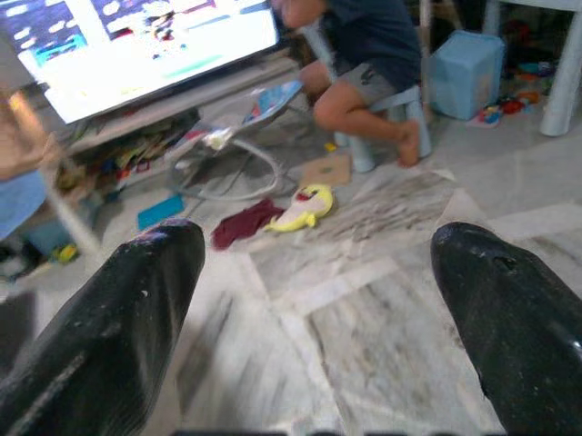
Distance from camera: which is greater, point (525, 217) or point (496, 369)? My answer is point (525, 217).
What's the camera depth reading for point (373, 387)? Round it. I'd say 0.85 meters.
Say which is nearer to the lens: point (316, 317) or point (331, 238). Point (316, 317) is the nearer one.
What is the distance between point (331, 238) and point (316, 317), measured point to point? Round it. They're about 0.30 meters apart.
